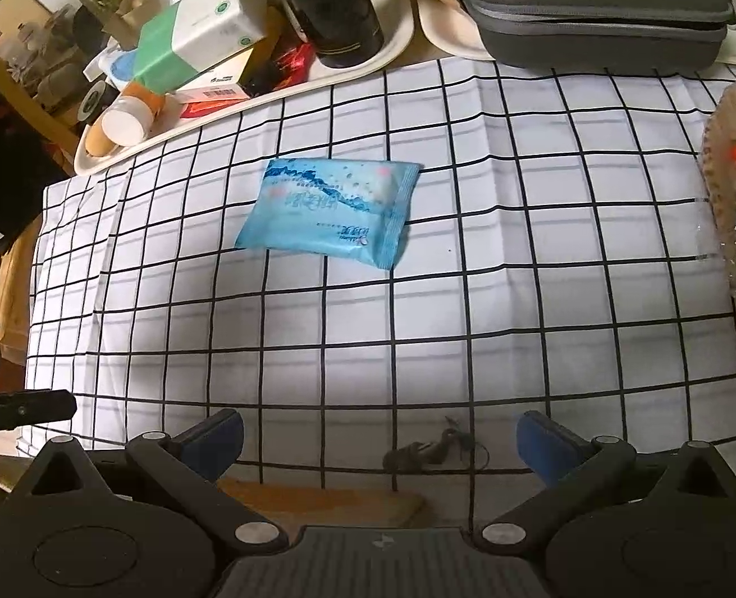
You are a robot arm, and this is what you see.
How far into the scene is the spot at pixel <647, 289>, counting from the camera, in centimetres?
approx. 21.8 centimetres

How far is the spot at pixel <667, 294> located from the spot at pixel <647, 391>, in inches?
approx. 2.4 inches

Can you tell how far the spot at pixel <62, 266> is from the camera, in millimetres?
approx. 393 millimetres

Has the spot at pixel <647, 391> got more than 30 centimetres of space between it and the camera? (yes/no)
no

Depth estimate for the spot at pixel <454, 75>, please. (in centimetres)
approx. 29.7 centimetres

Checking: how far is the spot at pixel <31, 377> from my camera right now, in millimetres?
approx. 371 millimetres

